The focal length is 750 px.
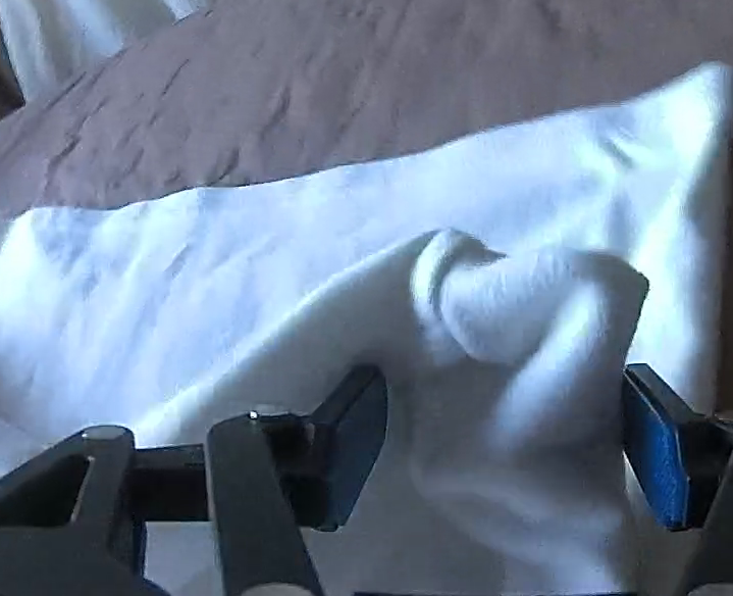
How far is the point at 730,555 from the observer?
60 mm

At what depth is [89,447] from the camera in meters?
0.089

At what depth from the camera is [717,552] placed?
61 mm

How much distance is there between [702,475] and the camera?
9.1 centimetres

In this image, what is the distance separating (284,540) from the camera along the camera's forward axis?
0.071 metres

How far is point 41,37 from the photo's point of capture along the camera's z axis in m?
0.935
